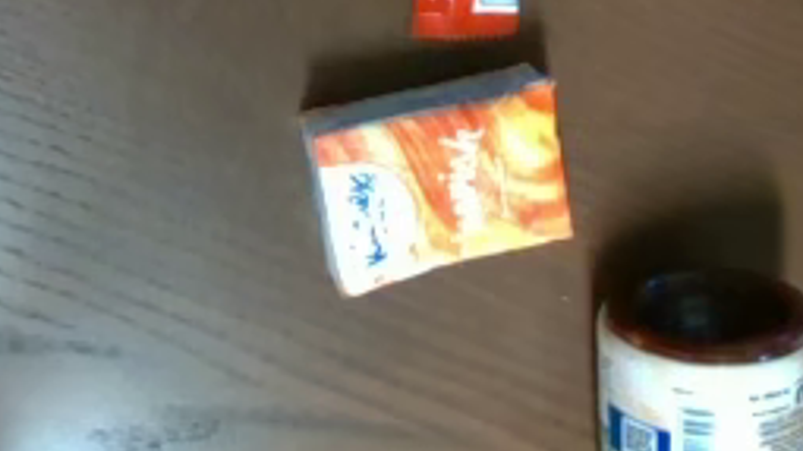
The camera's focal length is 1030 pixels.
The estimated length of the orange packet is 7 centimeters.
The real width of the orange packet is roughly 5 centimeters.
